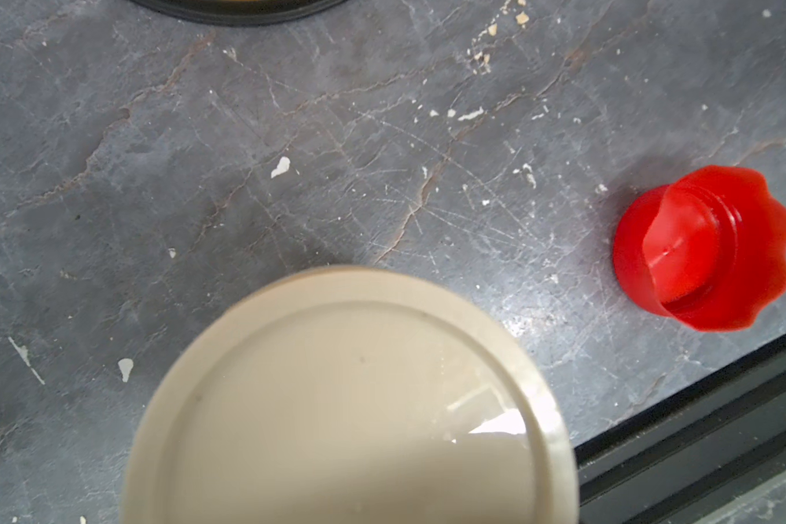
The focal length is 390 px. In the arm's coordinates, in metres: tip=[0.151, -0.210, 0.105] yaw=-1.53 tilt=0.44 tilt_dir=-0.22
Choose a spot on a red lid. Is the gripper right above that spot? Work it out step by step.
Red lid: pixel (704, 233)
Going straight down, the gripper lands at: (348, 492)
Error right in the image: about 0.199 m
Error up in the image: about 0.065 m
Image right, in the arm's axes = (cos(yaw), sin(yaw)) = (cos(-1.53), sin(-1.53)) = (0.041, -0.999)
Image up, in the arm's axes = (-sin(yaw), cos(yaw)) = (0.999, 0.041)
Move = error right * image right + error up * image up = 0.199 * (0.041, -0.999) + 0.065 * (0.999, 0.041) = (0.073, -0.196) m
Goal = tip + move = (0.151, -0.210) + (0.073, -0.196) = (0.224, -0.406) m
Distance to move = sqrt(0.073^2 + (-0.196)^2) = 0.209 m
Lined up (within 0.02 m)? 0.209 >= 0.02, so no
